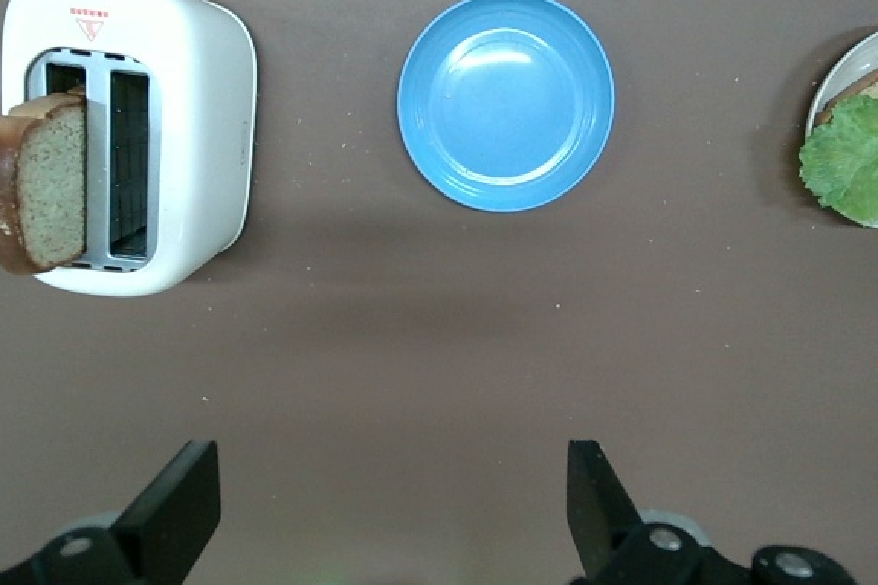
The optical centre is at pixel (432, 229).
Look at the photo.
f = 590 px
Express the toaster's location in a fingertip-centered frame whose axes match the camera (x right, y down, z forward). Units: inches. Answer: (-6.6, -6.9, 8.7)
camera frame is x right, y down, z forward. where is the bread slice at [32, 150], in inches? Answer: (-9.2, -1.8, 13.5)
